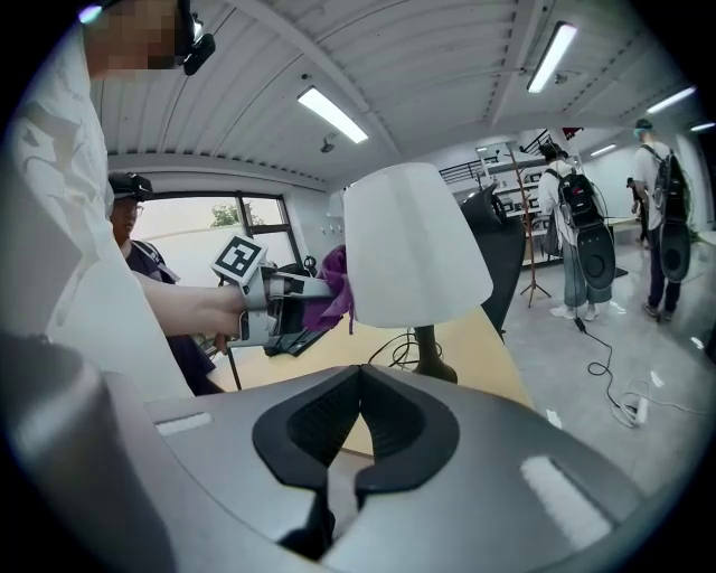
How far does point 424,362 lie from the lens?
277mm

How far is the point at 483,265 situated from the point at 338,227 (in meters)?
3.416

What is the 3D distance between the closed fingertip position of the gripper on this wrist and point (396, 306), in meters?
0.077

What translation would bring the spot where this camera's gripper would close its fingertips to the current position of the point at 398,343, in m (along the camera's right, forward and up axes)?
(0.112, 0.355, -0.117)

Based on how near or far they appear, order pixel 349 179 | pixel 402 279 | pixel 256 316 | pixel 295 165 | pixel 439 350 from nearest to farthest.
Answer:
pixel 402 279 → pixel 256 316 → pixel 439 350 → pixel 295 165 → pixel 349 179

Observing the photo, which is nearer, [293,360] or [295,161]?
[293,360]

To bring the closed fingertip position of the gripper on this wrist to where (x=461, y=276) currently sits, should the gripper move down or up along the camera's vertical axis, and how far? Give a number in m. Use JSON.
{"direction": "up", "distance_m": 0.059}

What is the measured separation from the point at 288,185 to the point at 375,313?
3567 mm

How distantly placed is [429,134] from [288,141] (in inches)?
100.90

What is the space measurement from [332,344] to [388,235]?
49.1 cm

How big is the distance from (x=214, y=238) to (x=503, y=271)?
119.07 inches

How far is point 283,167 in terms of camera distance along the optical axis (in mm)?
2519

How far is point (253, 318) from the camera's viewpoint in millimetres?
204

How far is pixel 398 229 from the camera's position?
0.161 meters

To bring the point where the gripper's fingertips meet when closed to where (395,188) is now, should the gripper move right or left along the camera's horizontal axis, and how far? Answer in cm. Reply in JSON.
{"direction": "right", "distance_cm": 4.2}

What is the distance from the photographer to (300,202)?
3085mm

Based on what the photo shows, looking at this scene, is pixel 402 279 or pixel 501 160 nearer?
pixel 402 279

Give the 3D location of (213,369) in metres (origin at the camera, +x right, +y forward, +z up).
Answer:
(-0.652, 0.551, -0.380)

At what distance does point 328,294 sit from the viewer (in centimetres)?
25.4

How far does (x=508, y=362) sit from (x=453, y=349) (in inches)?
4.97

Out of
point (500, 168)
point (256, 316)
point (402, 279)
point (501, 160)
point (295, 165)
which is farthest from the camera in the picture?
point (501, 160)

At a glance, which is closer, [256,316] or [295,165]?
[256,316]

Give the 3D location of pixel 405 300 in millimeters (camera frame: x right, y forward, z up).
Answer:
(42, 159, -16)

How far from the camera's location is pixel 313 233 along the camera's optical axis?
2.908 meters

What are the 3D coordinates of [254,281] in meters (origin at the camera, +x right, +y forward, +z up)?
(-0.141, 0.201, 0.003)

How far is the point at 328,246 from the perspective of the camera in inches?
116.63

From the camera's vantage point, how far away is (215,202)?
1.935 m
